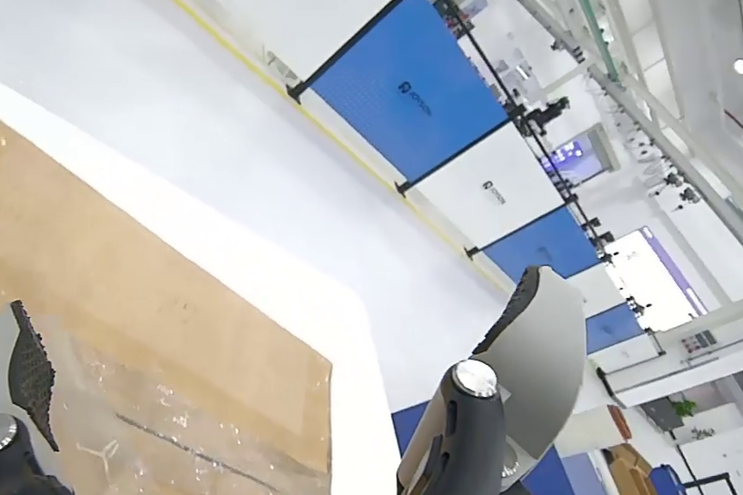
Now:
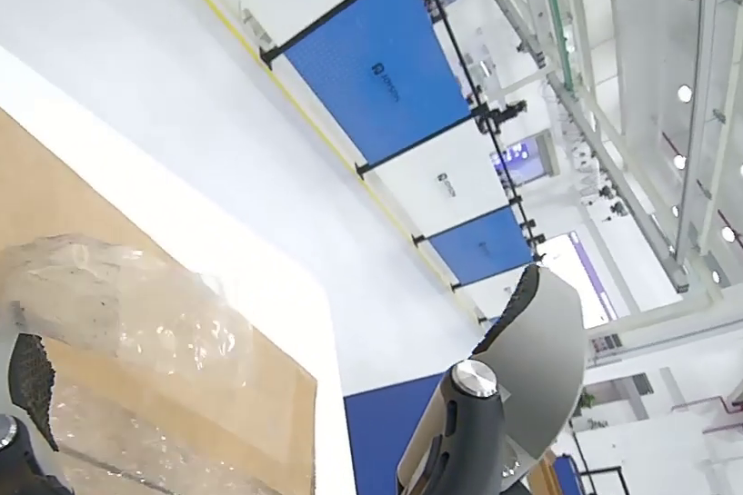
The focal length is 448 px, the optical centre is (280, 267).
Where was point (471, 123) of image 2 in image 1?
[510, 127]
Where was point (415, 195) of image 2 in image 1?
[461, 207]
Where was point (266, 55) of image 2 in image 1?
[293, 91]
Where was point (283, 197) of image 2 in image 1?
[326, 224]
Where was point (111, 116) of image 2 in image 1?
[155, 166]
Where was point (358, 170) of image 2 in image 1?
[399, 188]
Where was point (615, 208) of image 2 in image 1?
[685, 195]
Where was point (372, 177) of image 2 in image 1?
[414, 194]
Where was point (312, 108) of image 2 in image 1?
[346, 135]
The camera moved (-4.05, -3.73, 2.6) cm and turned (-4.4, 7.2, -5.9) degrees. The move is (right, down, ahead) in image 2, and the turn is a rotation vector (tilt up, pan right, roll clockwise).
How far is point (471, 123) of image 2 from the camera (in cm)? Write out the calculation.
Match in image 1: (510, 127)
Lens distortion: too large to triangulate
Depth ≈ 337.4 cm
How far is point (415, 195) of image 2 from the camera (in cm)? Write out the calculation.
Match in image 1: (461, 207)
Lens distortion: small
Without the rotation = (461, 207) rotated by (4.4, -7.2, 5.9) degrees = (407, 190)
Shift in x = 407 − 415 = -8 px, too small to triangulate
Depth ≈ 395.1 cm
